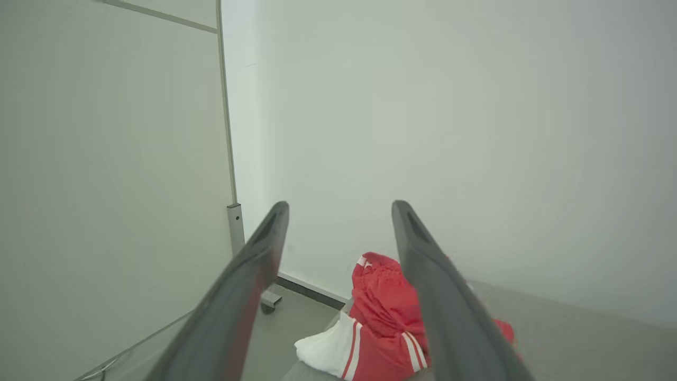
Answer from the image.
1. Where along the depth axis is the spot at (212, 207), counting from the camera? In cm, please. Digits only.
81.2
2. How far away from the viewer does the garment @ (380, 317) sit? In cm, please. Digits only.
31.9
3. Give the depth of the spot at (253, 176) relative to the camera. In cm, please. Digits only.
94.9
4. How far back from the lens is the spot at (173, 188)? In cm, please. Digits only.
69.9
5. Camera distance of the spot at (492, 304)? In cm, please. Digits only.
42.4
